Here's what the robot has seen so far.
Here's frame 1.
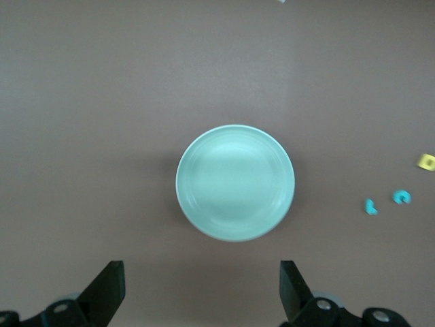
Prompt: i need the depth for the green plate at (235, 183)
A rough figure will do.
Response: It's roughly 456 millimetres from the lens.

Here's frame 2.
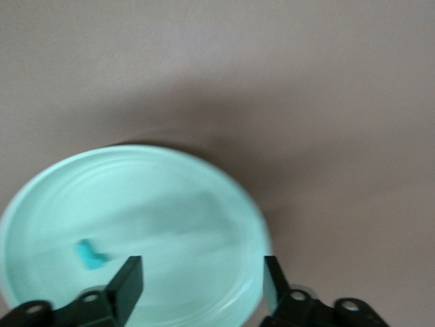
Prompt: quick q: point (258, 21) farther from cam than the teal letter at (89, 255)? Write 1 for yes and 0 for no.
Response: 0

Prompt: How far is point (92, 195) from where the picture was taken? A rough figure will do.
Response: About 197 millimetres.

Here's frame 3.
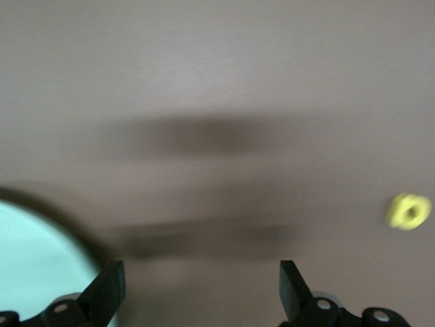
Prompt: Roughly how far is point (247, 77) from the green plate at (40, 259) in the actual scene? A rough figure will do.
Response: About 204 millimetres.

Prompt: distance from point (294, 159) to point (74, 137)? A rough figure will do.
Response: Around 160 millimetres, point to point.

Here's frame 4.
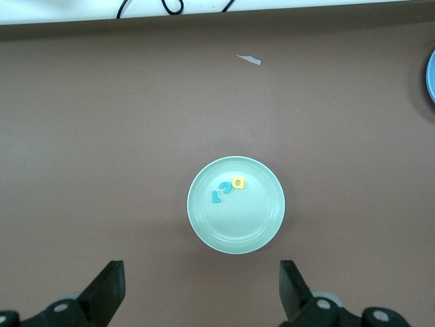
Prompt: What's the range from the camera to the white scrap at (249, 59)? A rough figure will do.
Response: Depth: 563 millimetres.

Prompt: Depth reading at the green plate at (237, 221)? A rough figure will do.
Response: Looks like 549 millimetres.

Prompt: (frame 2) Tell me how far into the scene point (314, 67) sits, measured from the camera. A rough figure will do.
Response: That's 192 millimetres.

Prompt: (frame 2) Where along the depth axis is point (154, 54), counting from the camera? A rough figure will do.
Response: Point (154, 54) sits about 180 millimetres away.

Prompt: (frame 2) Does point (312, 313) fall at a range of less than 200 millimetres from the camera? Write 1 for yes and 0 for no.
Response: 1

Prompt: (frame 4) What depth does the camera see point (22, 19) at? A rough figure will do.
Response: 574 millimetres or so.

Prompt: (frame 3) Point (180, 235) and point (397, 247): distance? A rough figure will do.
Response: They're about 181 millimetres apart.

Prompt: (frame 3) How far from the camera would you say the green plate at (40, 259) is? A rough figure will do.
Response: Depth: 197 millimetres.

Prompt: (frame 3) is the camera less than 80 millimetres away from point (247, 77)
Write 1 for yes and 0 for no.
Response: 0

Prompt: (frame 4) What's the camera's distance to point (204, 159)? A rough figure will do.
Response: Point (204, 159) sits about 561 millimetres away.

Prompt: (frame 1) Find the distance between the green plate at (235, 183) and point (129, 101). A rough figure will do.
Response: roughly 227 millimetres

